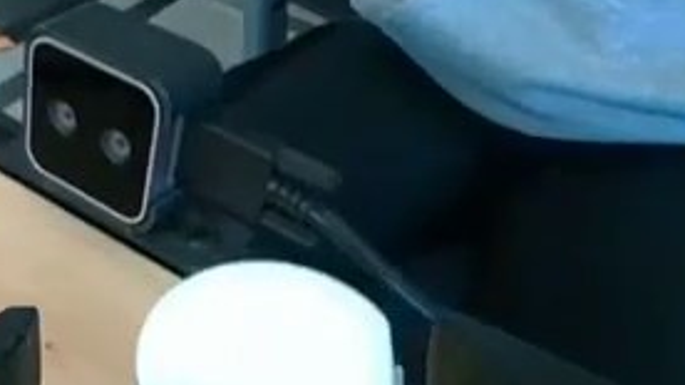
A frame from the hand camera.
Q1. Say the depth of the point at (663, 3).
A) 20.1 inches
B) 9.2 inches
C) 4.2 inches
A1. A

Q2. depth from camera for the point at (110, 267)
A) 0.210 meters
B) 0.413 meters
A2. A

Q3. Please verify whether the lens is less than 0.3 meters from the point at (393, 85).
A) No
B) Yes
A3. A

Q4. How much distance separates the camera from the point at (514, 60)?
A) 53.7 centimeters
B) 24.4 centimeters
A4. A

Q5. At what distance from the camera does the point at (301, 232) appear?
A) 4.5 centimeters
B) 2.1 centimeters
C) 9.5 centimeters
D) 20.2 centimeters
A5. D

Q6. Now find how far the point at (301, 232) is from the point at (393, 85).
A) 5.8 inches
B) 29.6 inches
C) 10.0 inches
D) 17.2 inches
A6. D

